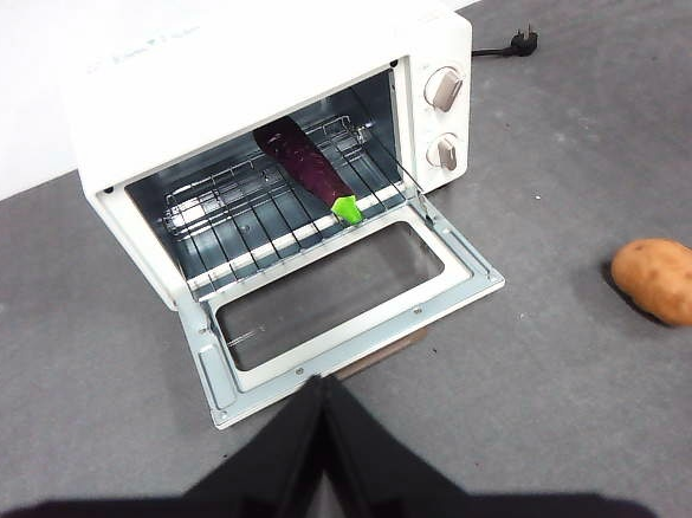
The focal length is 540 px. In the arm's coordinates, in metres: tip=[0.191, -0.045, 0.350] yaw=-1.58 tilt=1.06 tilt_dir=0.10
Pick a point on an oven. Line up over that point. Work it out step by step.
Oven: at (289, 107)
Where the gripper would land: below the picture
Gap right in the picture ~ -0.055 m
Gap up in the picture ~ 0.342 m
Picture right, in the arm's axes = (cos(yaw), sin(yaw)) = (cos(-1.58), sin(-1.58)) = (-0.009, -1.000)
Picture up, in the arm's axes = (-sin(yaw), cos(yaw)) = (1.000, -0.009)
Move = gap right * picture right + gap up * picture up = -0.055 * (-0.009, -1.000) + 0.342 * (1.000, -0.009) = (0.342, 0.052) m
Target = tip + move = (0.191, -0.045) + (0.342, 0.052) = (0.533, 0.007) m
Distance to move = sqrt(0.342**2 + 0.052**2) = 0.346 m
Already lined up (within 0.02 m)? 0.346 >= 0.02, so no
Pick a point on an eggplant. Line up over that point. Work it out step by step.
Eggplant: at (303, 169)
Where the gripper would land: below the picture
Gap right in the picture ~ -0.064 m
Gap up in the picture ~ 0.375 m
Picture right, in the arm's axes = (cos(yaw), sin(yaw)) = (cos(-1.58), sin(-1.58)) = (-0.009, -1.000)
Picture up, in the arm's axes = (-sin(yaw), cos(yaw)) = (1.000, -0.009)
Move = gap right * picture right + gap up * picture up = -0.064 * (-0.009, -1.000) + 0.375 * (1.000, -0.009) = (0.376, 0.061) m
Target = tip + move = (0.191, -0.045) + (0.376, 0.061) = (0.567, 0.016) m
Distance to move = sqrt(0.376**2 + 0.061**2) = 0.381 m
Already lined up (within 0.02 m)? 0.381 >= 0.02, so no
